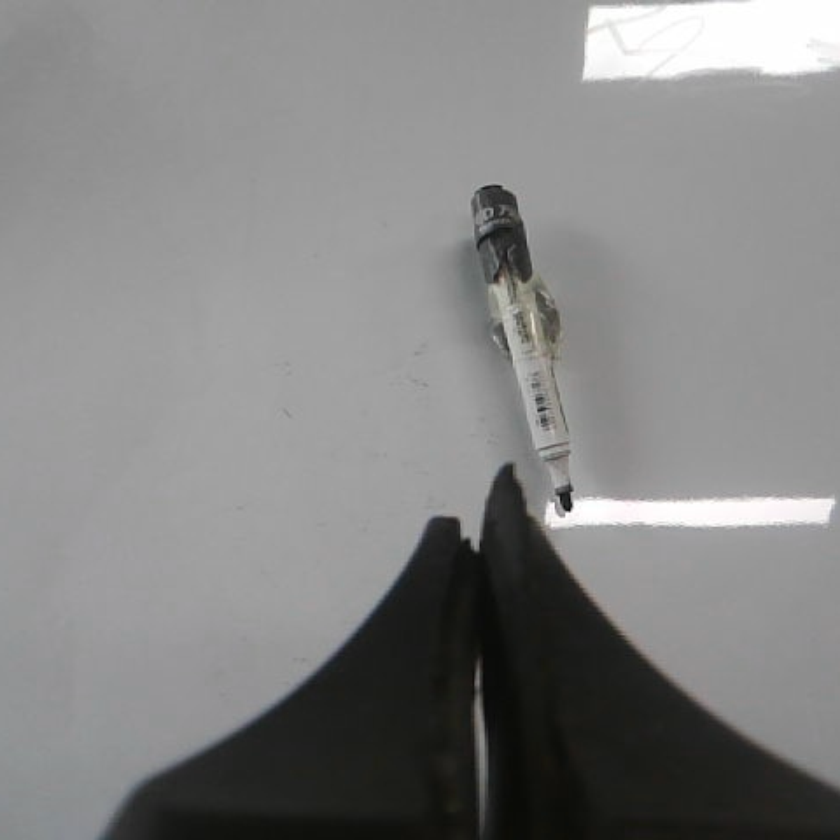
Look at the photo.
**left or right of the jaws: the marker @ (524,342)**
right

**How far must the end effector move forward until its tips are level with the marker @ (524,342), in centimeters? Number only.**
22.9

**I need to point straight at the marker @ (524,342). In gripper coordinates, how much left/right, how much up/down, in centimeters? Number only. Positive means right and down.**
1.9, 3.3

